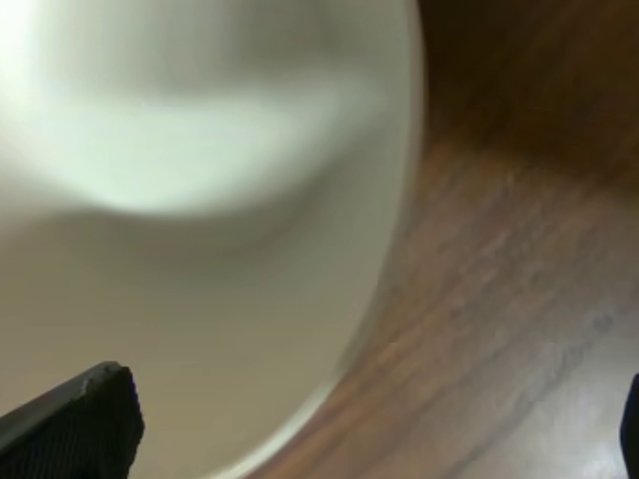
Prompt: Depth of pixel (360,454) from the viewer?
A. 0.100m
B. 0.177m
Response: B

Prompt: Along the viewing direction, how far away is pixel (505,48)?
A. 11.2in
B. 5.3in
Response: B

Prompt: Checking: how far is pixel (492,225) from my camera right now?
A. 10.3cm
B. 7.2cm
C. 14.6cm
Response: C

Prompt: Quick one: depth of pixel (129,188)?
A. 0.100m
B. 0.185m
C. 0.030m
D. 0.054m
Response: B

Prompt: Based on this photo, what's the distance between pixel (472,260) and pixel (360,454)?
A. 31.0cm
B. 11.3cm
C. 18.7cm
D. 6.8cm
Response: D

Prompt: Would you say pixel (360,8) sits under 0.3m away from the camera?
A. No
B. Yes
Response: B

